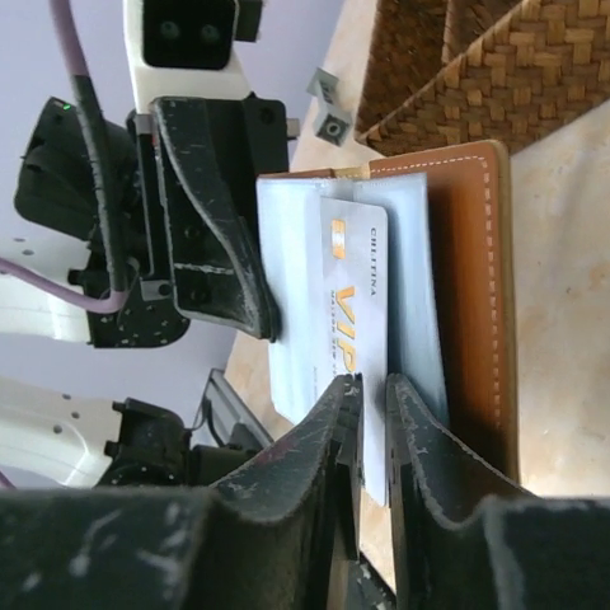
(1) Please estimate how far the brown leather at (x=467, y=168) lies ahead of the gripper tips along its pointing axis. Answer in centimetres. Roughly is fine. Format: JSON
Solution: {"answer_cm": 2}
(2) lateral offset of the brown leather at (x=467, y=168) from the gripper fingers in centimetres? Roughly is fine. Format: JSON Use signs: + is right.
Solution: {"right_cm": 2}
